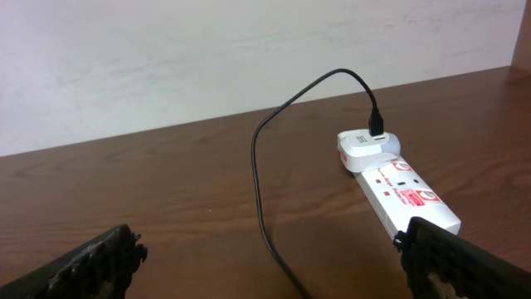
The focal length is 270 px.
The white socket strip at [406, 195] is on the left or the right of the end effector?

Right

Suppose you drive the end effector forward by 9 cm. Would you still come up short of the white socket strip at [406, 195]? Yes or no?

Yes

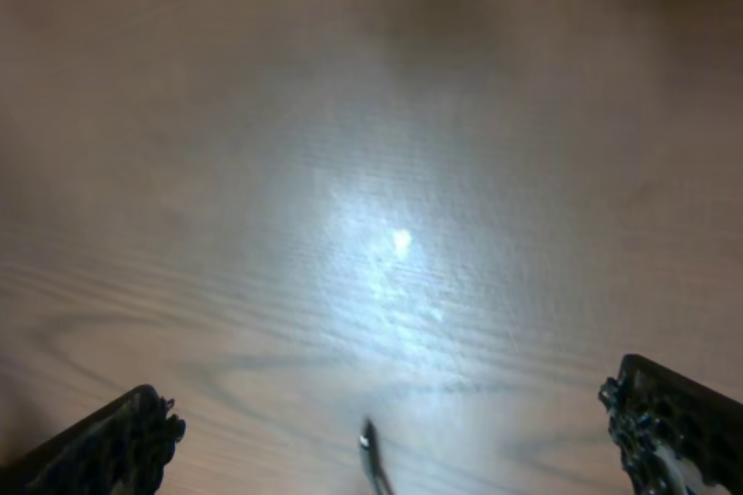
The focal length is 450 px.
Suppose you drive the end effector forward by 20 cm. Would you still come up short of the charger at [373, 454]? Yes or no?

No

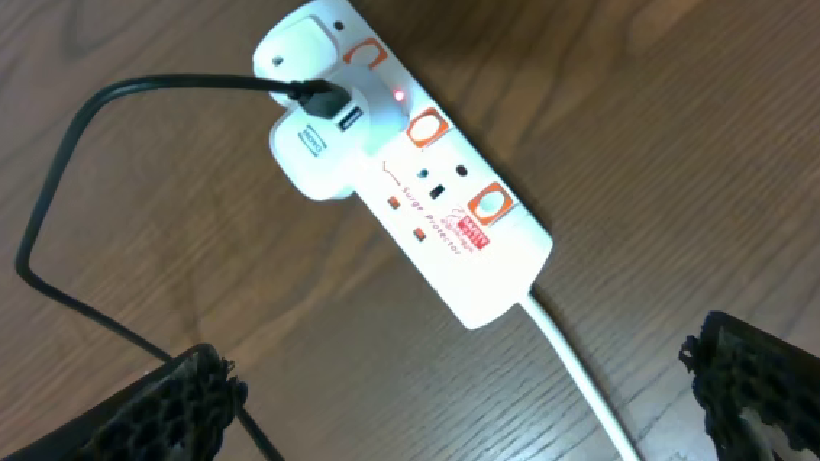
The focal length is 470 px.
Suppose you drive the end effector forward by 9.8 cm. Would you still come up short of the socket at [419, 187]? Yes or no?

Yes

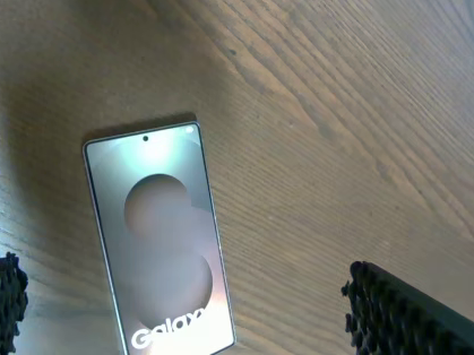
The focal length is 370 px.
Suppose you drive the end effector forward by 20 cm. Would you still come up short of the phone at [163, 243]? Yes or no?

No

